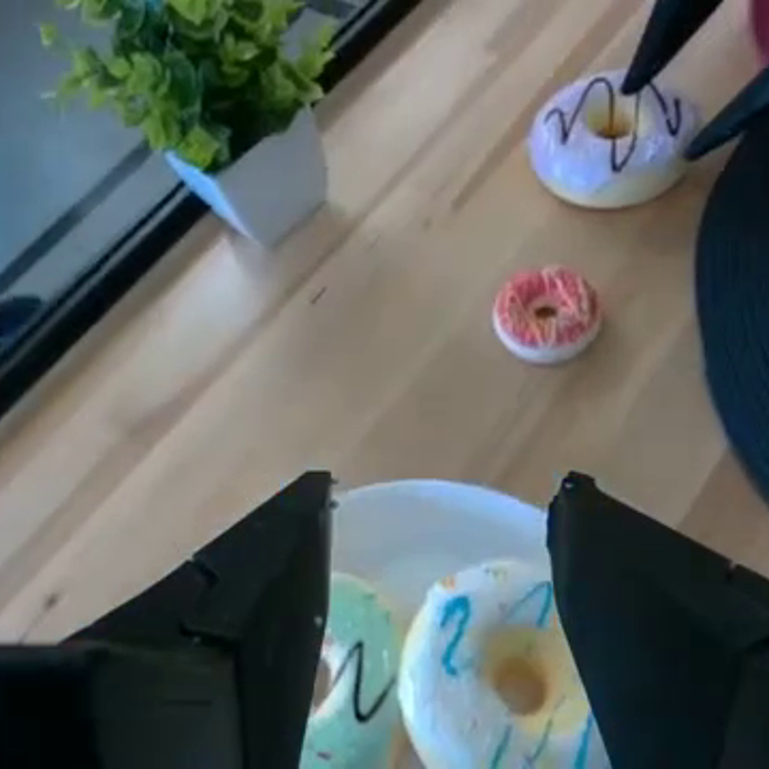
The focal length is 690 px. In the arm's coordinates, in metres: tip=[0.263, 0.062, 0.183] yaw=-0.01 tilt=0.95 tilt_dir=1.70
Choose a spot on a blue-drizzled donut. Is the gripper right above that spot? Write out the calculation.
Blue-drizzled donut: pixel (500, 673)
Spot straight below the gripper: (504, 686)
Error right in the image ≈ -0.001 m
Error up in the image ≈ 0.004 m
Image right, in the arm's axes = (cos(yaw), sin(yaw)) = (cos(-0.01), sin(-0.01)) = (1.000, -0.010)
Image up, in the arm's axes = (-sin(yaw), cos(yaw)) = (0.010, 1.000)
Move = error right × image right + error up × image up = -0.001 × (1.000, -0.010) + 0.004 × (0.010, 1.000) = (-0.001, 0.004) m
Goal = tip + move = (0.263, 0.062) + (-0.001, 0.004) = (0.262, 0.066) m
Length of the move = √((-0.001)² + 0.004²) = 0.004 m
Lined up (within 0.02 m)? 0.004 < 0.02, so yes
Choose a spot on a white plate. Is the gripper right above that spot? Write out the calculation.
White plate: pixel (434, 513)
Spot straight below the gripper: (504, 686)
Error right in the image ≈ -0.025 m
Error up in the image ≈ 0.076 m
Image right, in the arm's axes = (cos(yaw), sin(yaw)) = (cos(-0.01), sin(-0.01)) = (1.000, -0.010)
Image up, in the arm's axes = (-sin(yaw), cos(yaw)) = (0.010, 1.000)
Move = error right × image right + error up × image up = -0.025 × (1.000, -0.010) + 0.076 × (0.010, 1.000) = (-0.024, 0.076) m
Goal = tip + move = (0.263, 0.062) + (-0.024, 0.076) = (0.239, 0.138) m
Length of the move = √((-0.024)² + 0.076²) = 0.080 m
Lined up (within 0.02 m)? 0.080 ≥ 0.02, so no
